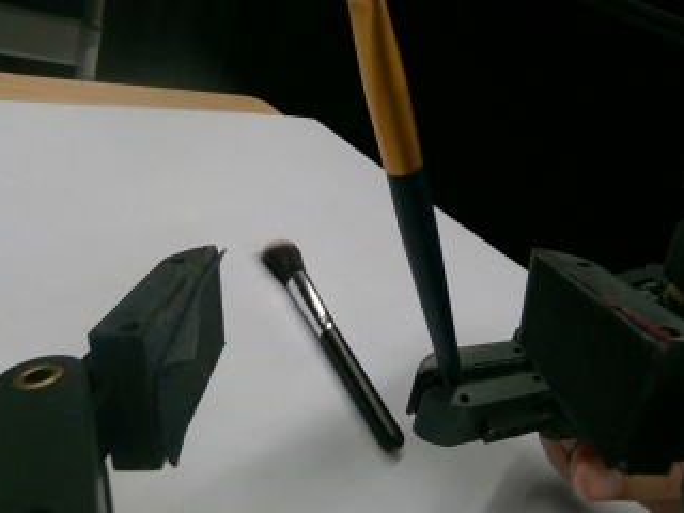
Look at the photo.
(1) Which one is more distant from the lens: the surface at column 278, row 345 or the surface at column 375, row 82?
Solution: surface at column 278, row 345
(2) From the surface at column 97, row 197, how far is the black makeup brush seen at column 330, row 343 in inches? Digits only.
Solution: 6.8
(3) the depth at the black makeup brush seen at column 330, row 343 in inches? Digits only.
Solution: 10.2
(4) Given 3.5 inches, is the surface at column 3, row 330 nearer the camera than that?
Solution: nope
